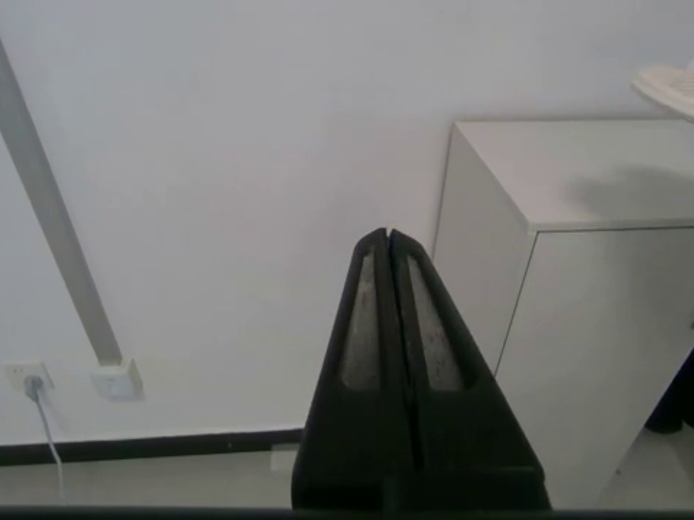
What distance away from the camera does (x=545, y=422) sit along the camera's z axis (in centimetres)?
58.1

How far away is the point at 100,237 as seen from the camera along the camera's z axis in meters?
0.675

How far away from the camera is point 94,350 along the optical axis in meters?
0.780

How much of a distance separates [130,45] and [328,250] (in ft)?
1.201

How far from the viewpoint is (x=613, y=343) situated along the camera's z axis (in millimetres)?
500

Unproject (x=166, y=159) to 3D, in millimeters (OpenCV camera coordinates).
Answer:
(-232, -130, 616)

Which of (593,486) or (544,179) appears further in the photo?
(593,486)

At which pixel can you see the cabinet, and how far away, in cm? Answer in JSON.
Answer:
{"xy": [612, 174], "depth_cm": 47.7}

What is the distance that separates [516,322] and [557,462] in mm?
330

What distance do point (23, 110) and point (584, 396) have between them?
29.53 inches

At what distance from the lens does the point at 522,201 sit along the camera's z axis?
0.432 m

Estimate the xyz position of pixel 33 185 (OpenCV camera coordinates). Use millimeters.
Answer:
(-399, -95, 605)

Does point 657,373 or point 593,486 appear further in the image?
point 593,486

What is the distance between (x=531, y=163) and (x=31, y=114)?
0.583 m

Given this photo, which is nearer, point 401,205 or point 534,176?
point 534,176

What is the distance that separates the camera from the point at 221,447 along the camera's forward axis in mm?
977

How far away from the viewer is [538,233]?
0.403 m

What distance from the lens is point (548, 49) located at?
58.0 centimetres
